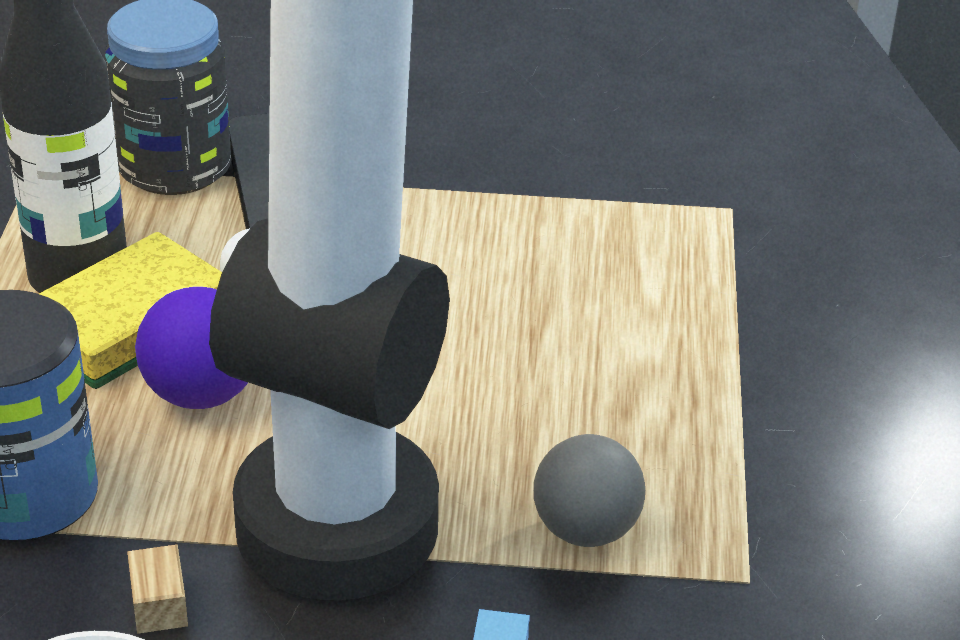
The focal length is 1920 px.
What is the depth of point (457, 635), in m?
0.93
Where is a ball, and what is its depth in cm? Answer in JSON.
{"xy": [589, 490], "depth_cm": 94.4}
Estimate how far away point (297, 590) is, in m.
0.94
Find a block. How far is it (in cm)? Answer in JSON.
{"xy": [157, 589], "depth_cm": 92.0}
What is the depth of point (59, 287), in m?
1.10
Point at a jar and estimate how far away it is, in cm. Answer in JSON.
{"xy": [168, 95], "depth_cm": 116.6}
